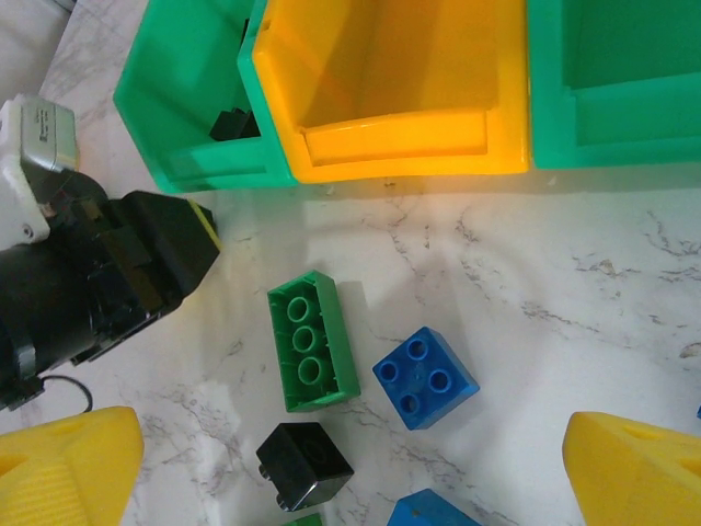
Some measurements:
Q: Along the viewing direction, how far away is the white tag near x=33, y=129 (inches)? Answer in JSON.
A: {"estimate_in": 8.2}
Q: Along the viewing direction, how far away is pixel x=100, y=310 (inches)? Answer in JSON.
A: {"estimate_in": 7.7}
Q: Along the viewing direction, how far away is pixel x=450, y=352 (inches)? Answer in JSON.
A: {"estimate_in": 7.4}
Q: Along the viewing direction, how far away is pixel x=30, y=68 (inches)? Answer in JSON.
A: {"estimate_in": 24.3}
